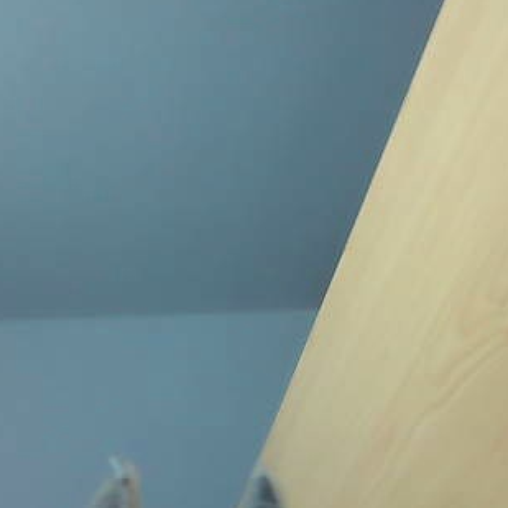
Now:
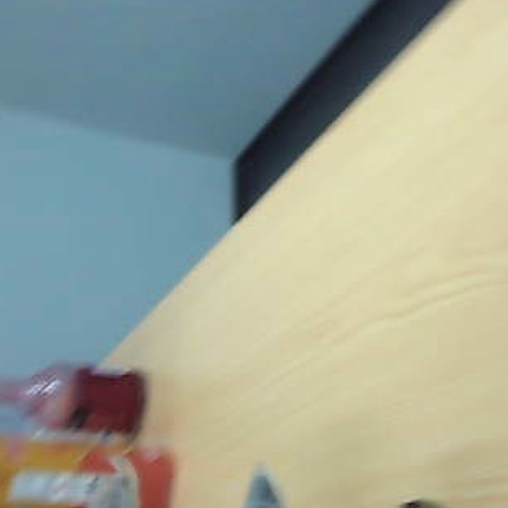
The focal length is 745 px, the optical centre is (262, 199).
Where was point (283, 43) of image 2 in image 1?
[336, 181]
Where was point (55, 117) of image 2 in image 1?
[147, 308]
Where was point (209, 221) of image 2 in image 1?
hidden
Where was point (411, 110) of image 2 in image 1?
[402, 208]
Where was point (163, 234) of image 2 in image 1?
[274, 395]
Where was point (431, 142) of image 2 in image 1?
[423, 231]
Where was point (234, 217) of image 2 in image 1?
hidden
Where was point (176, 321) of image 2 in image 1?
[276, 473]
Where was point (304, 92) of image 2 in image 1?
hidden
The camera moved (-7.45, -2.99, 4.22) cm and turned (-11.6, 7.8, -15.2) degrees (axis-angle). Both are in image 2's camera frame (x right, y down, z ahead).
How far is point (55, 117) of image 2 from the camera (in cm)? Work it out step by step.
Match in image 1: (147, 308)
Lens distortion: small
Corrected for the turn = (147, 308) rotated by (11.6, -7.8, 15.2) degrees = (37, 110)
Shift in x = 37 - 55 = -18 px
Pixels from centre = 37 - 262 = -225 px
Depth = (focal length * move right - pixels from centre * move ahead) / shift = (745 * (-7.45) - (-225) * 4.22) / (-18) = (-5550.25 - (-949.5)) / (-18) = -4600.75 / (-18) = 255.6 cm
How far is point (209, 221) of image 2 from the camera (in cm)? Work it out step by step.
Match in image 1: hidden, so can't triangulate
Depth by eye ≈ 271.6 cm
